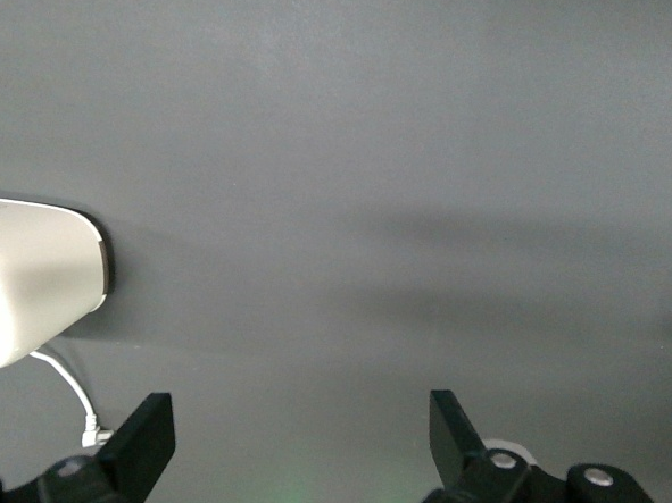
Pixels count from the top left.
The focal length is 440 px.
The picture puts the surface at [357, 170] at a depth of 477 mm.
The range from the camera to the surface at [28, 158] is 504 mm.
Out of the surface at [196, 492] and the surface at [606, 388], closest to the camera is the surface at [606, 388].
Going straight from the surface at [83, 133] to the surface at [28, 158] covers 78 mm.
